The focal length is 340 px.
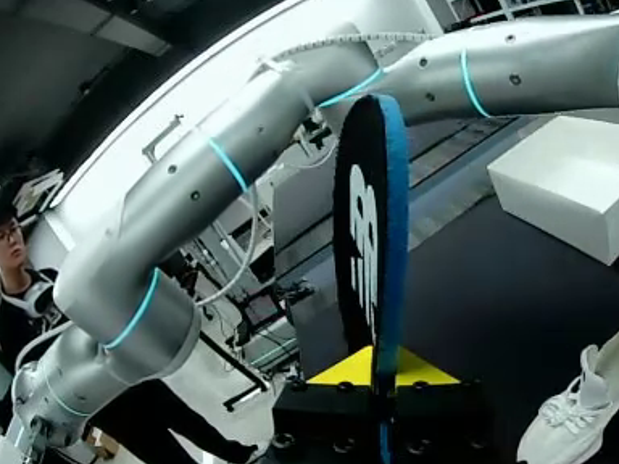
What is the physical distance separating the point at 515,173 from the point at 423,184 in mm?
576

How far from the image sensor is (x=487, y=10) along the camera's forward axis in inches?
141.97

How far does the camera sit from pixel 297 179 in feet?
7.97

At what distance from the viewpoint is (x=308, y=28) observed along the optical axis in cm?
416.1

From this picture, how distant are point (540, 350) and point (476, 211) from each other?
1.651 feet

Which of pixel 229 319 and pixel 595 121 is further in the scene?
pixel 229 319

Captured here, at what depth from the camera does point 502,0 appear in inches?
109.01

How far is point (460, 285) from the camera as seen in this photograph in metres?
0.70

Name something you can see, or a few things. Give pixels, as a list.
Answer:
- insole (371,240)

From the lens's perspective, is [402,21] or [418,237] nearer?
[418,237]

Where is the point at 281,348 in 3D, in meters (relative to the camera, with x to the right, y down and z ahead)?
(-0.195, 0.715, 2.011)

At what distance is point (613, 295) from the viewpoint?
410 millimetres

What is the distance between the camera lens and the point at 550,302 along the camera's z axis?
50.6 cm

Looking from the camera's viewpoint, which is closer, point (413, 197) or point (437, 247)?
point (437, 247)

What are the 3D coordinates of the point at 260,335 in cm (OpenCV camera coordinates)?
(-31.6, 62.3, 198.3)

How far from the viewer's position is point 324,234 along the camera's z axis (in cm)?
139.4

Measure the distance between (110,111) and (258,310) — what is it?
13.939 ft

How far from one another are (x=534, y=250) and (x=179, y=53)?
5000 mm
